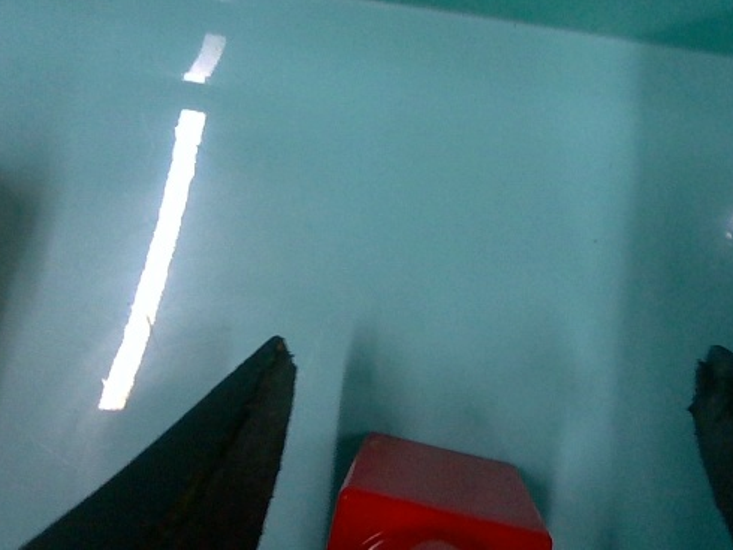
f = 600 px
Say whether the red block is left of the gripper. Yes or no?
yes
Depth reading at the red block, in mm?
92
